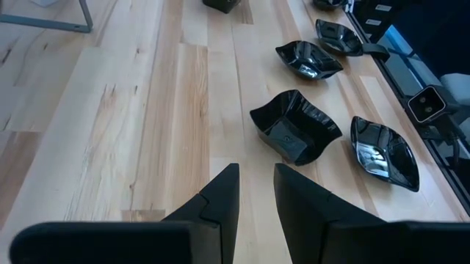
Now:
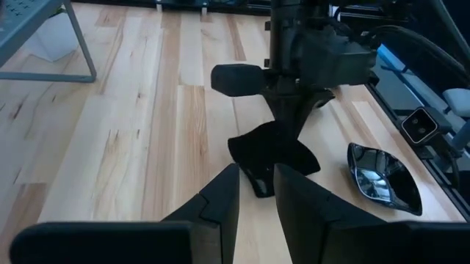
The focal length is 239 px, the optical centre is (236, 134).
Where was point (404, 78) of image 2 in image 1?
[409, 62]
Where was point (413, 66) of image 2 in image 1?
[421, 51]
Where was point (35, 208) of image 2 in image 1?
[27, 155]
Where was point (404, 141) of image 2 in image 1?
[408, 120]
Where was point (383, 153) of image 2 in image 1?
[387, 129]
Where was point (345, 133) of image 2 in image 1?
[350, 106]
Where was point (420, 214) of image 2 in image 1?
[416, 190]
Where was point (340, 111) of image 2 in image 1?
[346, 83]
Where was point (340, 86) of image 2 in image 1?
[348, 59]
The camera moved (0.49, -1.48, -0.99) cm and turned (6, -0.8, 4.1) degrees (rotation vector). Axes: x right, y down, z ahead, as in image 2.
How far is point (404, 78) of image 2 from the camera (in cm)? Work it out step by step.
Match in image 1: (409, 62)
Lens distortion: small
Corrected for the turn = (409, 62) rotated by (-6, 0.8, -4.1) degrees = (405, 76)
Disparity in y = 76 - 78 = -2 px, too small to triangulate
Depth ≈ 207.1 cm
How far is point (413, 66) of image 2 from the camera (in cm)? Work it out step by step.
Match in image 1: (421, 51)
Lens distortion: small
Corrected for the turn = (421, 51) rotated by (-6, 0.8, -4.1) degrees = (415, 65)
Disparity in x = 415 - 413 = 2 px, too small to triangulate
Depth ≈ 207.0 cm
